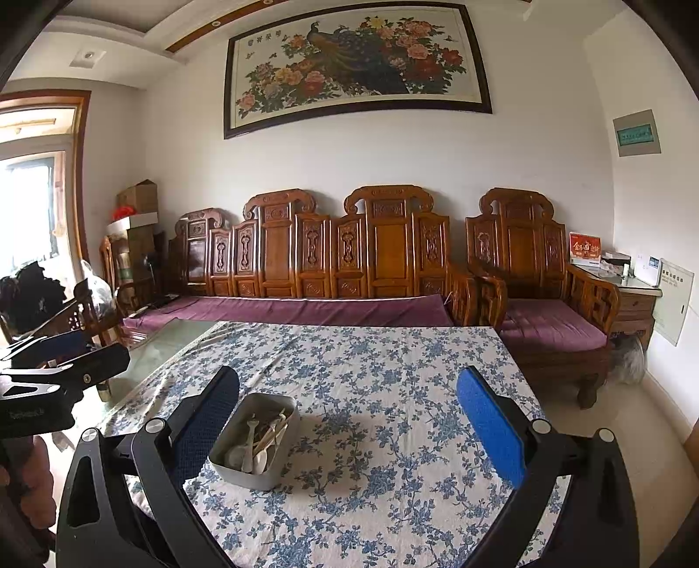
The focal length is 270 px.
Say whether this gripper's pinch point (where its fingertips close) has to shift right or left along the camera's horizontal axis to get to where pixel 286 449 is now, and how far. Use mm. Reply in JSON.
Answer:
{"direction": "left", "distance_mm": 113}

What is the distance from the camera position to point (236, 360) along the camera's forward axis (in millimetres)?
756

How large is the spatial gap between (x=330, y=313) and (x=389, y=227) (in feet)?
1.96

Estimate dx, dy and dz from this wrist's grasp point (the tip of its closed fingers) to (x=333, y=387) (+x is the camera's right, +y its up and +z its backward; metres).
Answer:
(-0.036, -0.189, -0.503)

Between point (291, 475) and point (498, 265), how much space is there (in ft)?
4.83

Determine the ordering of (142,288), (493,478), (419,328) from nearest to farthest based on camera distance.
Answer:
(493,478)
(419,328)
(142,288)

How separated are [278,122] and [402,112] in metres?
0.80

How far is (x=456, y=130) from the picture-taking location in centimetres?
129.2

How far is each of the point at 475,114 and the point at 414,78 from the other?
0.43 meters

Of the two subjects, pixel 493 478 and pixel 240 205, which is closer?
pixel 493 478

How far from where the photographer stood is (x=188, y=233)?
5.893 feet

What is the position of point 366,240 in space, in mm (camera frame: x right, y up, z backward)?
(107, 318, -1536)

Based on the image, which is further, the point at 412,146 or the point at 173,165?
the point at 173,165

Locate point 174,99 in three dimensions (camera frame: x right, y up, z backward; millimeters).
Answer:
(-1523, 1711, -1510)

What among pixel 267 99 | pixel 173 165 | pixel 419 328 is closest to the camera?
pixel 419 328

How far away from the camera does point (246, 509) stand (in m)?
0.31

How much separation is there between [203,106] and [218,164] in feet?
1.91

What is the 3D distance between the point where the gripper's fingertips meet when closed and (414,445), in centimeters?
41.2

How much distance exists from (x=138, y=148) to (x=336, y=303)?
2.44 m

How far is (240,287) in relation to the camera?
5.685 feet

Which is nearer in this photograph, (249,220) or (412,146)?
(412,146)

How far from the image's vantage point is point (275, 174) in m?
1.60

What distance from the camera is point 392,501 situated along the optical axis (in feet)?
1.07

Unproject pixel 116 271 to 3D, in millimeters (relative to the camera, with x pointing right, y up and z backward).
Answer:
(-1816, 184, -1525)

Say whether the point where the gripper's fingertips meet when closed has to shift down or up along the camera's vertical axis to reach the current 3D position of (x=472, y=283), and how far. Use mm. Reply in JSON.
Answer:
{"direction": "up", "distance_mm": 80}

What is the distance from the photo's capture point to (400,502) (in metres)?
0.32

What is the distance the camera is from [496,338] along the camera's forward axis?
2.555 ft
